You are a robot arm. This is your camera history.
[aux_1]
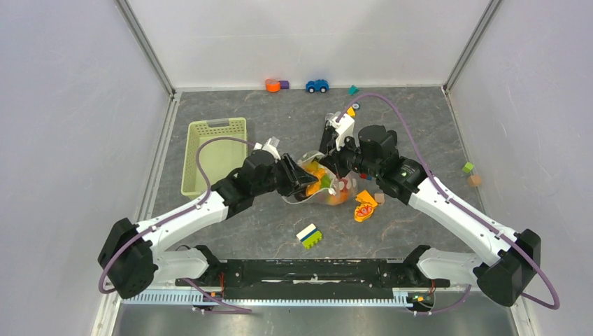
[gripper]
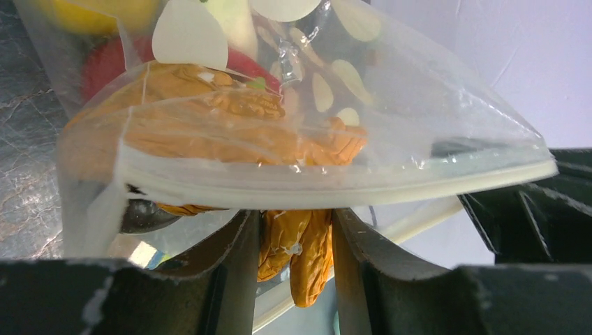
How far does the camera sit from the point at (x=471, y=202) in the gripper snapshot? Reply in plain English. I'd say 5.7 inches.
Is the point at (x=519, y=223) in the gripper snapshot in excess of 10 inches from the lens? nope
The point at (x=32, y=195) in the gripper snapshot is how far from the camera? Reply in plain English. It's 7.8 inches away.
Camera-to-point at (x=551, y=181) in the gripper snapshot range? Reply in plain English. 4.5 inches or so.
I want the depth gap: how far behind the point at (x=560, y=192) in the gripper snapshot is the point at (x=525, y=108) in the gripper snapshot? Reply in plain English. The point at (x=525, y=108) in the gripper snapshot sits 17.5 inches further back.
